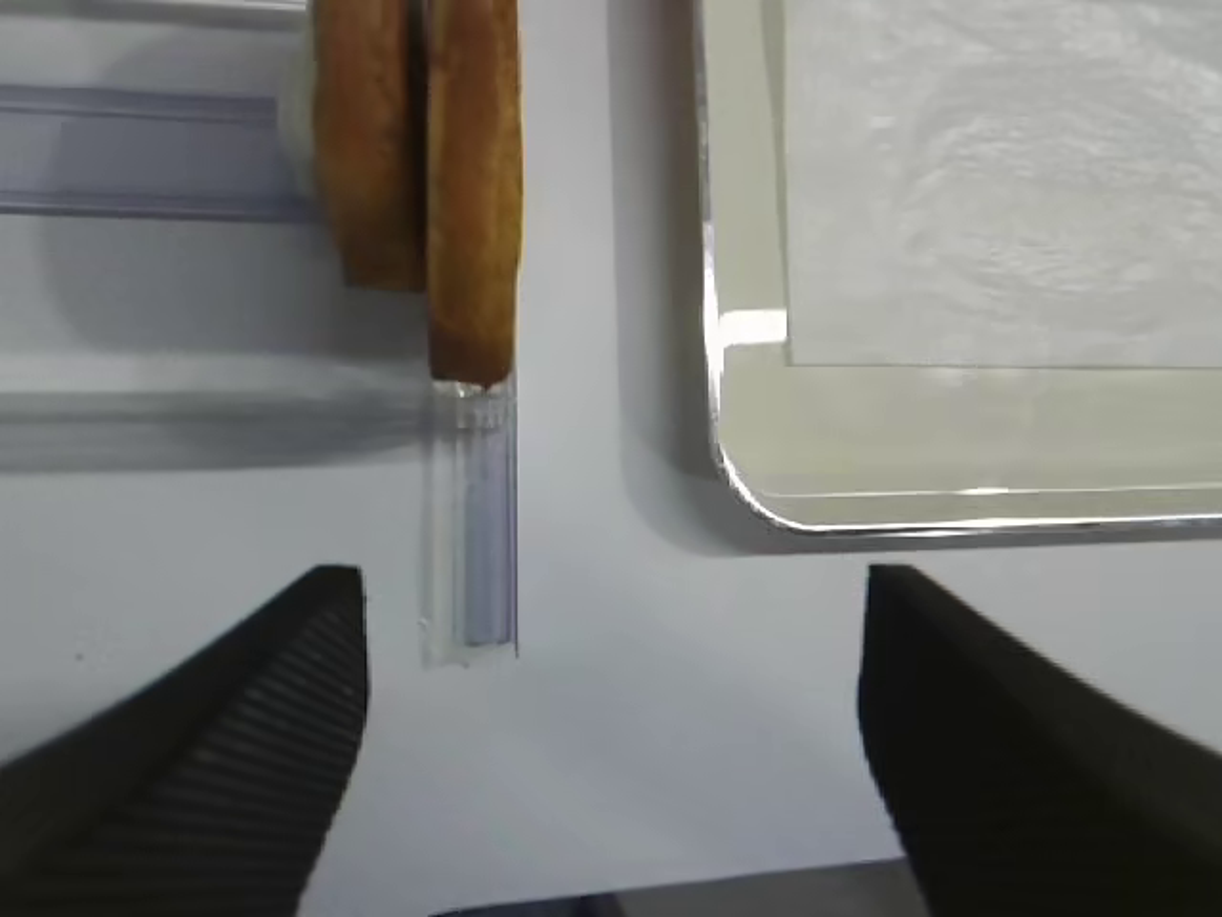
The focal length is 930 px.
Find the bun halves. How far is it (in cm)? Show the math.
Pixel: (468, 172)
Opposite edges: (426, 194), (521, 193)
Size in pixels = sqrt((521 - 426)^2 + (194 - 193)^2) = 95 px
Actual size ≈ 1.8 cm
Distance from the camera = focal length * actual size / size in pixels = 930 * 1.8 / 95 = 17.6 cm
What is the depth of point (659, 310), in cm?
28.6
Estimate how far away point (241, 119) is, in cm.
26.8
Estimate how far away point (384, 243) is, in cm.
19.9
